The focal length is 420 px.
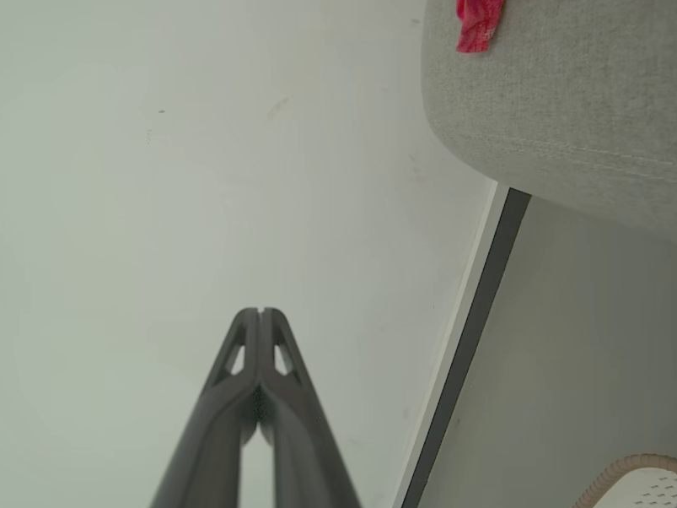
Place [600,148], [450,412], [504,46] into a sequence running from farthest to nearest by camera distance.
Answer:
1. [450,412]
2. [504,46]
3. [600,148]

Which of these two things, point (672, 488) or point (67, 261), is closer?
point (672, 488)

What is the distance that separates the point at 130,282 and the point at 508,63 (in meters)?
0.594

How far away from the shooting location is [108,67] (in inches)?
21.01

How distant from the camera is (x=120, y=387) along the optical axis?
0.687 meters

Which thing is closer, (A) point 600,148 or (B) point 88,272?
(A) point 600,148

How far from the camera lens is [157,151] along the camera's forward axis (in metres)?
0.582

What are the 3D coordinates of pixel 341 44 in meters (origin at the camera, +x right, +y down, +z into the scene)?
(0.000, -0.288, 0.599)

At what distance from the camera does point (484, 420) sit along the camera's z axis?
0.795 meters

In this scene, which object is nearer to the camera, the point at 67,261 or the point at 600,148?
the point at 600,148

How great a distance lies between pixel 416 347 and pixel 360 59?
1.632 feet

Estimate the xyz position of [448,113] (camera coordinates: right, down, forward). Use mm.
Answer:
(85, -110, 354)

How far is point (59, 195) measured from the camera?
56.6cm

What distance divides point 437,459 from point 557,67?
88.8 centimetres

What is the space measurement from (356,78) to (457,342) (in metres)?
0.494

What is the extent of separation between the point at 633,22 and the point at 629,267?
0.473m

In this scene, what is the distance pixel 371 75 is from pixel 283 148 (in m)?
0.159

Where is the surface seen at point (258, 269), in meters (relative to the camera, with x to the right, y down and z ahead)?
(-0.135, 0.025, 0.675)

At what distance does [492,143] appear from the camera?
0.312 meters

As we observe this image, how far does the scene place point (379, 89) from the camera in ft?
2.070

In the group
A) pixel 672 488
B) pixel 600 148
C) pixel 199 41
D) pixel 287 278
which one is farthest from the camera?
pixel 287 278

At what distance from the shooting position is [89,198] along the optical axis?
1.896ft

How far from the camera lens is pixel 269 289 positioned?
691 millimetres
